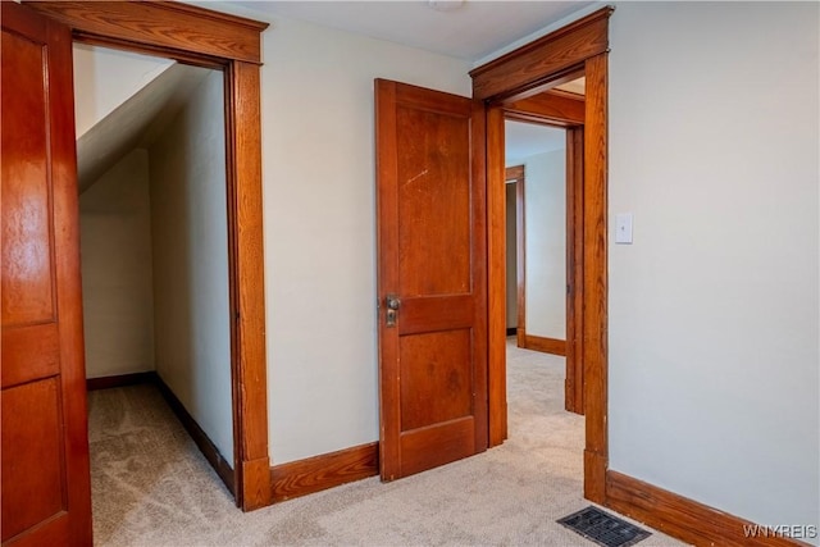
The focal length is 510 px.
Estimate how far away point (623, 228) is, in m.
2.174
